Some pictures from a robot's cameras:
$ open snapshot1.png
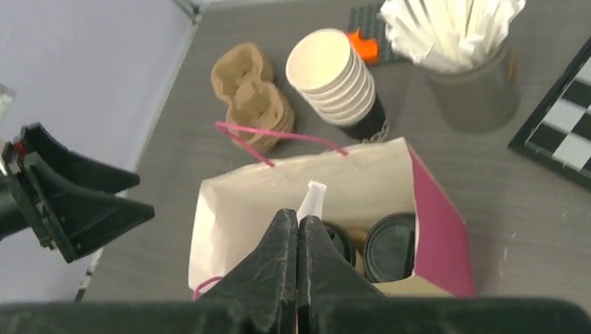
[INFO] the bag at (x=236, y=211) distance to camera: 48 cm
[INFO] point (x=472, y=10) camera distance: 48 cm
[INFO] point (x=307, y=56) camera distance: 58 cm
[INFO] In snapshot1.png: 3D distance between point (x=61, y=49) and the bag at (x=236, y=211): 61 cm
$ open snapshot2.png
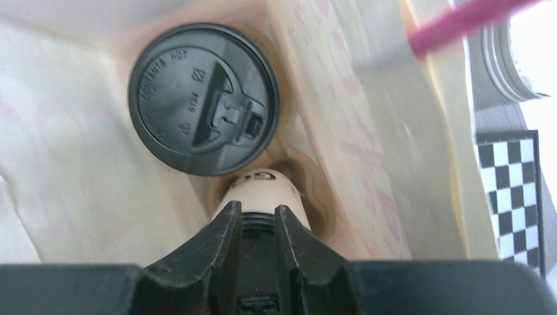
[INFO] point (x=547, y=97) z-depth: 31 cm
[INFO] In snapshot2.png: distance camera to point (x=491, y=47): 30 cm
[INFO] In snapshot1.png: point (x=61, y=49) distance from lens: 88 cm
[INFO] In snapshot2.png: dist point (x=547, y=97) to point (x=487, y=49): 7 cm
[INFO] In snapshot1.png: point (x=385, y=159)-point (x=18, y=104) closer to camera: point (x=385, y=159)
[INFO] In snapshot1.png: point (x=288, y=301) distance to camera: 8 cm
